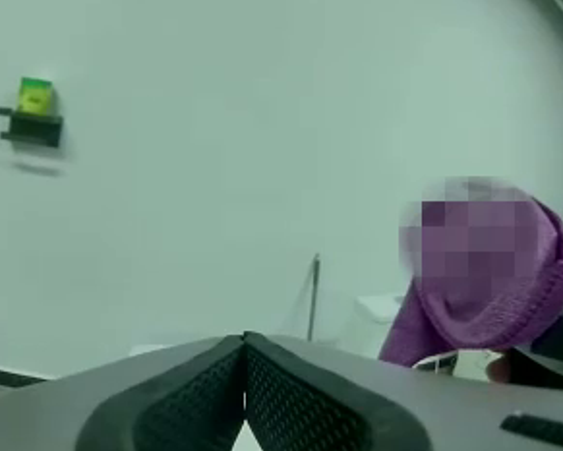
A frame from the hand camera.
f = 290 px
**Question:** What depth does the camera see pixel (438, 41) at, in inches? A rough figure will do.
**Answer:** about 44 in

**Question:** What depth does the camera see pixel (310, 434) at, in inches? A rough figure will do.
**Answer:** about 3 in

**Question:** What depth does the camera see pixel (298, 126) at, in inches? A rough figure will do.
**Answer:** about 39 in

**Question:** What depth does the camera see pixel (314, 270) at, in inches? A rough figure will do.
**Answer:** about 47 in

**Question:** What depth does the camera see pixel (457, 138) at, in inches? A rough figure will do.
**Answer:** about 51 in

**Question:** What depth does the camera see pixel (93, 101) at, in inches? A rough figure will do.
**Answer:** about 28 in

